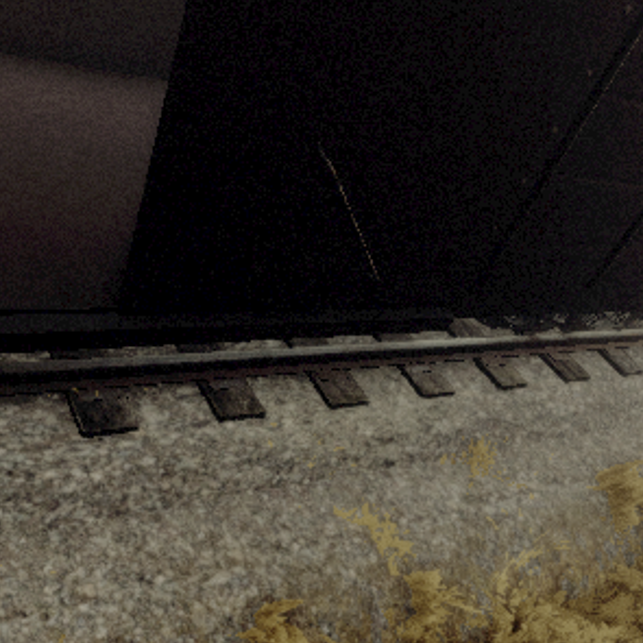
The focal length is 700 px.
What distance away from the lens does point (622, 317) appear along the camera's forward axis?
7849 millimetres

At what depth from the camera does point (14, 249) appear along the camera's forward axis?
3.72 meters

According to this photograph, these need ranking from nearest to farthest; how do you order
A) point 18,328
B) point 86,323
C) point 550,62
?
point 18,328, point 86,323, point 550,62

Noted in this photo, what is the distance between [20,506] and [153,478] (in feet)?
2.88

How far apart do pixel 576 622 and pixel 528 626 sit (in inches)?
15.0

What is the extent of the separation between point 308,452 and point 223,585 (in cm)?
140

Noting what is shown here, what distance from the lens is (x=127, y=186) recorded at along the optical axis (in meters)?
4.74

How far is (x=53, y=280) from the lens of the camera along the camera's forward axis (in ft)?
11.9

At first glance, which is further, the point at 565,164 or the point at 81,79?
the point at 81,79

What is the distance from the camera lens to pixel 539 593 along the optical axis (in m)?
5.51

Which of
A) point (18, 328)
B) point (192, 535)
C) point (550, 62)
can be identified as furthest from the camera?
point (192, 535)

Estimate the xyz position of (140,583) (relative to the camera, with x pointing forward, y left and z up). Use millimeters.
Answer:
(3940, 1091, -1581)

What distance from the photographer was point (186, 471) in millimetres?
4665

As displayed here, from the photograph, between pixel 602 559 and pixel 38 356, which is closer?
pixel 38 356

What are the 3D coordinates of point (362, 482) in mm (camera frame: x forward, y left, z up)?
(5392, -308, -1292)

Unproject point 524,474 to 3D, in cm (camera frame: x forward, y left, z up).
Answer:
(628, -178, -140)

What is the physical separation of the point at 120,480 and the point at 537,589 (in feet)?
11.2

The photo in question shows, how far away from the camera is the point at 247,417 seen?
523 centimetres

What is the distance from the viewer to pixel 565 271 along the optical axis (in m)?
5.59

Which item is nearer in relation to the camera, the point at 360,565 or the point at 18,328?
the point at 18,328

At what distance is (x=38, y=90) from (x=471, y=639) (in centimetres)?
528

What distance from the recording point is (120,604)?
3781 millimetres

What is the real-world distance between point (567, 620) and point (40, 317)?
4.40m
